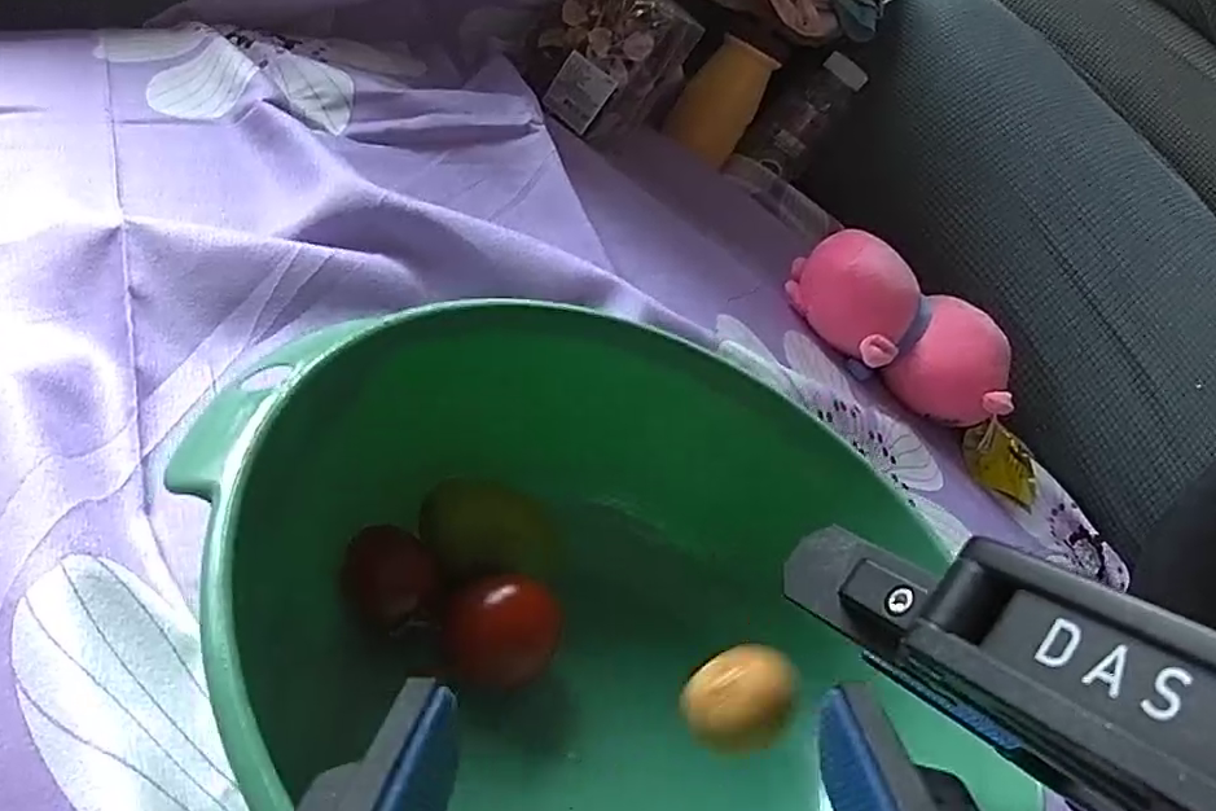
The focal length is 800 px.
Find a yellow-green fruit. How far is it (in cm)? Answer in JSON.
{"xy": [492, 526], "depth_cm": 22.2}
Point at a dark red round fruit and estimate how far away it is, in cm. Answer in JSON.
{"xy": [389, 574], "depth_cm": 19.9}
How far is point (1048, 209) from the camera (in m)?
0.611
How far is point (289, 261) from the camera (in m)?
0.261
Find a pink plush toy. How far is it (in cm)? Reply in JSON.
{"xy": [900, 341], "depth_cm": 52.0}
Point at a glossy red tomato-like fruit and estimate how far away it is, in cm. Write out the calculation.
Location: (501, 630)
Endpoints: (445, 620), (560, 639)
Size in the image = √((560 − 445)² + (639 − 620)²) = 117 px
Physical size ≈ 3.1 cm
Depth = focal length × physical size / size in the image = 800 × 3.1 / 117 = 21.2 cm
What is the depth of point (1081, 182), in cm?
61.0
